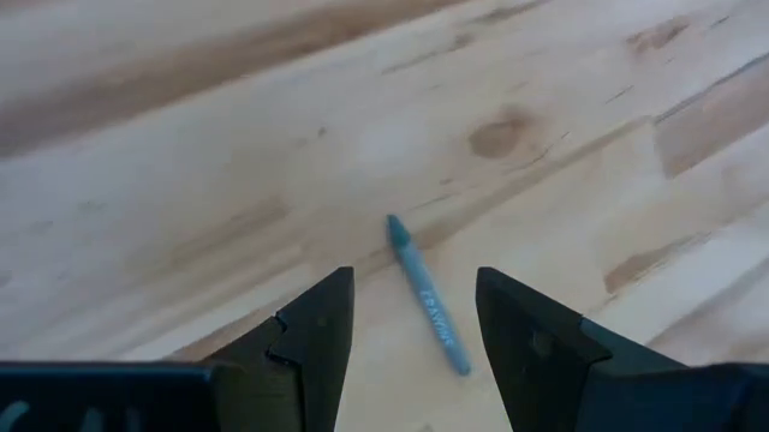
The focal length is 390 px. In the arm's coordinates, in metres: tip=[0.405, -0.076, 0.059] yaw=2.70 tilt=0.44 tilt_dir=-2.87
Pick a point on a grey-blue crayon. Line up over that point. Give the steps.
Grey-blue crayon: pixel (410, 257)
Spot straight below the gripper: (359, 252)
Gap right in the image ~ 0.023 m
Gap up in the image ~ -0.002 m
Image right, in the arm's axes = (cos(yaw), sin(yaw)) = (cos(2.70), sin(2.70)) = (-0.904, 0.427)
Image up, in the arm's axes = (-sin(yaw), cos(yaw)) = (-0.427, -0.904)
Move = gap right * image right + gap up * image up = 0.023 * (-0.904, 0.427) + (-0.002) * (-0.427, -0.904) = (-0.020, 0.012) m
New position = tip + move = (0.405, -0.076) + (-0.020, 0.012) = (0.385, -0.064) m
Length of the move = sqrt((-0.020)**2 + 0.012**2) = 0.023 m
Lined up already (within 0.02 m)? 0.023 >= 0.02, so no
